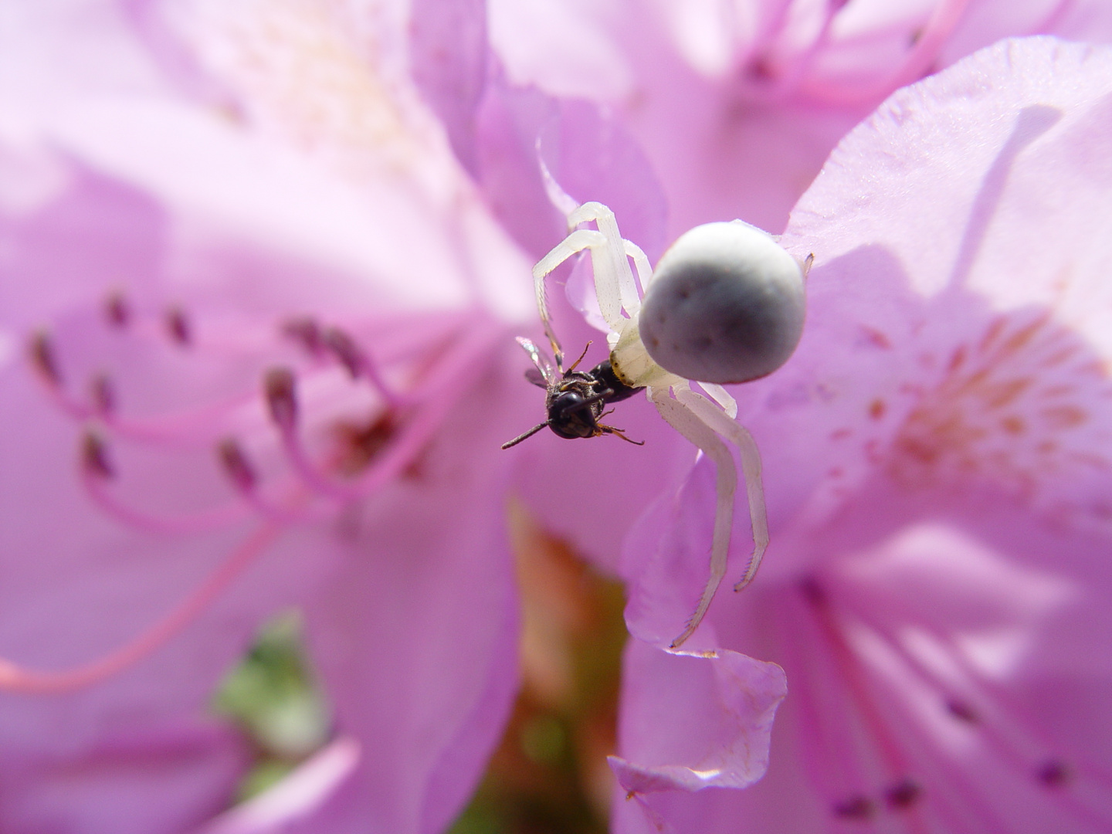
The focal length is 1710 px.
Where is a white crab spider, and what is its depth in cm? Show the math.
Position in the image: (696, 339)
Edge pixels: (599, 202), (753, 576)
Size in pixels = sqrt((753 - 599)^2 + (576 - 202)^2) = 404 px
Physical size ≈ 1.5 cm
Distance = focal length * physical size / size in pixels = 1710 * 1.5 / 404 = 6.3 cm
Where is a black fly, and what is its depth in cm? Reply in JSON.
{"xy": [575, 397], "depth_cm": 7.1}
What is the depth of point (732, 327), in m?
0.059
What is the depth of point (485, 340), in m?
0.090
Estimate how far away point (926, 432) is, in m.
0.074
